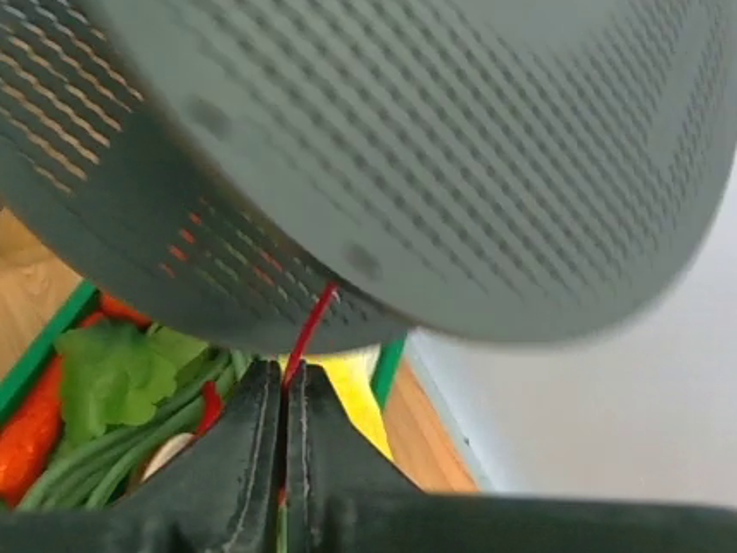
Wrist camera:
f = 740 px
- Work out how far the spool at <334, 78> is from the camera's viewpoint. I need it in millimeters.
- 105 mm
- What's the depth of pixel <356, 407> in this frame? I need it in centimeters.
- 51.3 cm
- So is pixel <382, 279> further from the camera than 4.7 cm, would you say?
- yes
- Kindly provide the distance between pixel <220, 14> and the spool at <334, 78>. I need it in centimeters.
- 1.9 cm
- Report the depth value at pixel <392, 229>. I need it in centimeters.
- 11.0 cm
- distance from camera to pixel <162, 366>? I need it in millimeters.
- 477 mm
